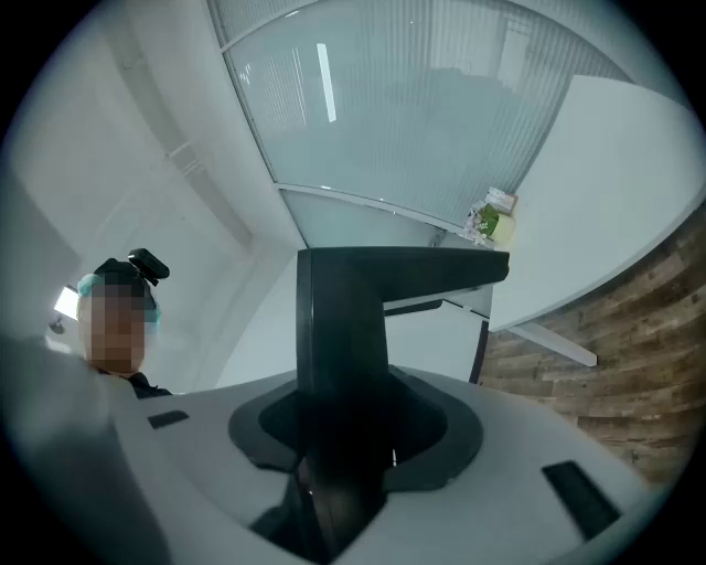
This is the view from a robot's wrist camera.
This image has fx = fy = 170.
Q: what depth is pixel x=418, y=206 at
A: 88.2 centimeters.
Q: Find the depth of pixel x=352, y=329.
A: 9.0 centimeters.
Q: camera distance: pixel x=268, y=224 less than pixel x=301, y=221?
A: No.
Q: Need to know how much deeper pixel x=414, y=219 is than pixel x=328, y=275.
A: 87.1 centimeters.
Q: How far back from the lens is pixel x=254, y=234?
A: 238.4 centimeters.
